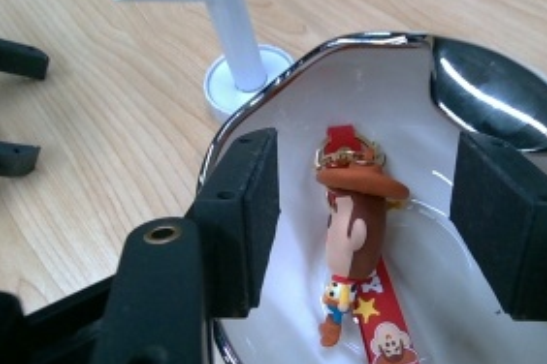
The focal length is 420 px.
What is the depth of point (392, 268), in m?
0.188
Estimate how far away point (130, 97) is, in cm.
27.8
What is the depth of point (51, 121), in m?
0.275
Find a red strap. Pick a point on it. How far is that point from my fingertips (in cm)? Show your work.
Where the fingertips would meet: at (365, 181), depth ≈ 11.2 cm
Red strap: at (392, 355), depth ≈ 15.4 cm
Ahead = object depth - fingertip depth = 15.4 - 11.2 = 4.2 cm
Right of the fingertips ≈ 1.3 cm
Down from the fingertips ≈ 6.7 cm
Distance = √(ahead² + right² + down²) = √(4.2² + 1.3² + 6.7²) = 8.0 cm
